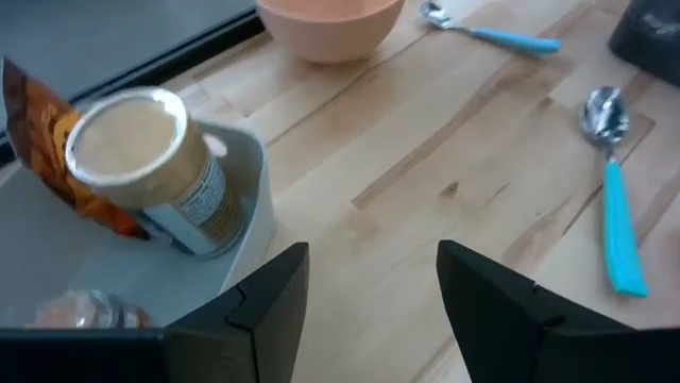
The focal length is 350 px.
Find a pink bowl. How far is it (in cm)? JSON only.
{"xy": [330, 25], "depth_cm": 27.7}
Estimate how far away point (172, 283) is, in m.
0.238
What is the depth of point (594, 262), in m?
0.247
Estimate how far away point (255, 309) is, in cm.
6.5
